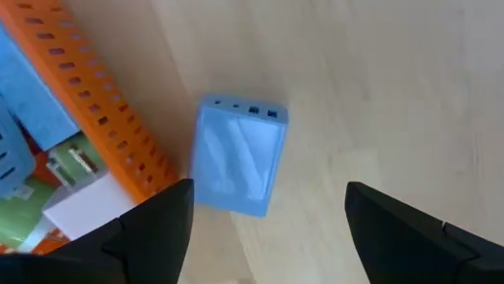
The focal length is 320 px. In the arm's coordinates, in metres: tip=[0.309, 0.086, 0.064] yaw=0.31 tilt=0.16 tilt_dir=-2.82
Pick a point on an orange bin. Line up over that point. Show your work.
Orange bin: pixel (15, 2)
Where the gripper would land: (276, 144)
Error right in the image ~ -0.101 m
Error up in the image ~ 0.065 m
Image right, in the arm's axes = (cos(yaw), sin(yaw)) = (cos(0.31), sin(0.31)) = (0.952, 0.305)
Image up, in the arm's axes = (-sin(yaw), cos(yaw)) = (-0.305, 0.952)
Move = error right * image right + error up * image up = -0.101 * (0.952, 0.305) + 0.065 * (-0.305, 0.952) = (-0.116, 0.031) m
Goal = tip + move = (0.309, 0.086) + (-0.116, 0.031) = (0.193, 0.117) m
Length of the move = sqrt((-0.116)**2 + 0.031**2) = 0.120 m
Already lined up (within 0.02 m)? 0.120 >= 0.02, so no
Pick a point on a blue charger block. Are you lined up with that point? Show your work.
Blue charger block: pixel (242, 125)
Where the gripper would land: (276, 144)
Error right in the image ~ -0.016 m
Error up in the image ~ 0.009 m
Image right, in the arm's axes = (cos(yaw), sin(yaw)) = (cos(0.31), sin(0.31)) = (0.952, 0.305)
Image up, in the arm's axes = (-sin(yaw), cos(yaw)) = (-0.305, 0.952)
Move = error right * image right + error up * image up = -0.016 * (0.952, 0.305) + 0.009 * (-0.305, 0.952) = (-0.018, 0.004) m
Goal = tip + move = (0.309, 0.086) + (-0.018, 0.004) = (0.291, 0.090) m
Length of the move = sqrt((-0.018)**2 + 0.004**2) = 0.018 m
Lined up (within 0.02 m)? 0.018 < 0.02, so yes
